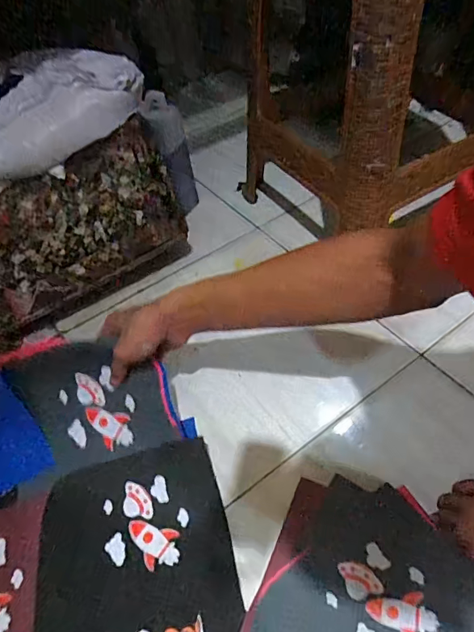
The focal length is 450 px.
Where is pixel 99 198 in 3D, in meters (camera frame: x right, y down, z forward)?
(-0.194, -0.164, 0.698)

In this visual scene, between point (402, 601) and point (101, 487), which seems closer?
point (402, 601)

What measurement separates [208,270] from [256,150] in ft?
0.843

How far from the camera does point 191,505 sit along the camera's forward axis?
539 mm

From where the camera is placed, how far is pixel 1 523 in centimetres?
55.7

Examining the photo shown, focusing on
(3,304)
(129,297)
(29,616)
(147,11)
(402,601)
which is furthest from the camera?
(147,11)

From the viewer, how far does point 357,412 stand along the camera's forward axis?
60.3 cm

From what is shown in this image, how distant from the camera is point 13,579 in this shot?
510 millimetres

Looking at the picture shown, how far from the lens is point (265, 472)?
1.835ft

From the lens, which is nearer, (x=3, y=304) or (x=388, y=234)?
(x=388, y=234)

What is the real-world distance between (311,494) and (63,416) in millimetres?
334

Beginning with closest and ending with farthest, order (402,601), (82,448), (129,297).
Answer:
(402,601)
(82,448)
(129,297)

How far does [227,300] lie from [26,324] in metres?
0.434

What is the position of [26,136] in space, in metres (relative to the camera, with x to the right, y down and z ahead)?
(-0.257, -0.218, 0.615)

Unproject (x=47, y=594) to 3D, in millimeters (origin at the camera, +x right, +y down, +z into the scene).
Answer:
(-208, 313, 496)

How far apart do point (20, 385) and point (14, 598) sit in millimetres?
260

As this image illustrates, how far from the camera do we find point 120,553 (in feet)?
1.688

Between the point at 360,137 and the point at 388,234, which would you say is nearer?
the point at 388,234

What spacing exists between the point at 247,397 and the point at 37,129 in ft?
1.431

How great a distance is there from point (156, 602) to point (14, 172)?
54.6 centimetres

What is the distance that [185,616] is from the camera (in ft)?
1.521

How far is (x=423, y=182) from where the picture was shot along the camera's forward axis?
2.184ft

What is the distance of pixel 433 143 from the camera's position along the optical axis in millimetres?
614
